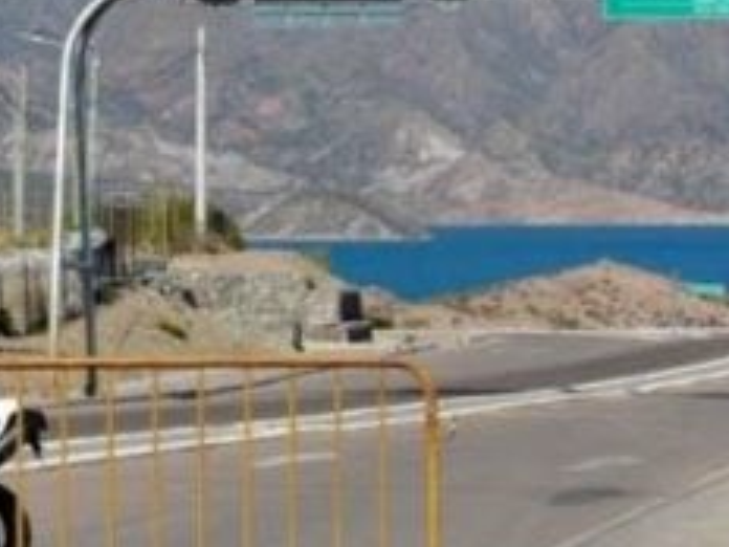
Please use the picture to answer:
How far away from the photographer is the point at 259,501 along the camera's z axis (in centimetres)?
2352

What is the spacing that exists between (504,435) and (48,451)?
25.1 feet

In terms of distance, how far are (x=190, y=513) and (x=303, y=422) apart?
10.4m

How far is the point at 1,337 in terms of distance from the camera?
55456mm

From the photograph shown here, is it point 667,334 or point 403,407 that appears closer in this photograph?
point 403,407

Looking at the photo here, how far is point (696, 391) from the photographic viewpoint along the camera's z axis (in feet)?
143

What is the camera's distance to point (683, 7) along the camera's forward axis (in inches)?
1595

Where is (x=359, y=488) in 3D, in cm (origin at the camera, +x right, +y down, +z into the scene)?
(-4, 165, 2451)

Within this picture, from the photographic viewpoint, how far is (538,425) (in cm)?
3476

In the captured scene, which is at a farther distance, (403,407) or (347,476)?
(403,407)

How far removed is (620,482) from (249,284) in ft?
132

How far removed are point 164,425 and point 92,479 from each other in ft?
22.7

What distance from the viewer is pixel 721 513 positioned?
22817mm

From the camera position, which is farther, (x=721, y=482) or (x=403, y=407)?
(x=403, y=407)

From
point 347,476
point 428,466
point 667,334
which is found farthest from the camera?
point 667,334

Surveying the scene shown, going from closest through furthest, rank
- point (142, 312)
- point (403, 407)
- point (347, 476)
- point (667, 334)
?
point (347, 476), point (403, 407), point (142, 312), point (667, 334)

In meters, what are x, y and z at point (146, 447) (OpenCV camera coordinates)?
(-1.90, 1.52, 27.66)

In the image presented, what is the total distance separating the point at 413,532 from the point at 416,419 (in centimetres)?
1290

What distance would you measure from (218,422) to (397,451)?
5184mm

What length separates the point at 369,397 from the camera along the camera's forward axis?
133 ft

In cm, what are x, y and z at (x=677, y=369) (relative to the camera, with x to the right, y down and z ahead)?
(497, 152, 5097)

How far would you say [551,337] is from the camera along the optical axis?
68.8m

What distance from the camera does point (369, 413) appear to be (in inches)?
1399
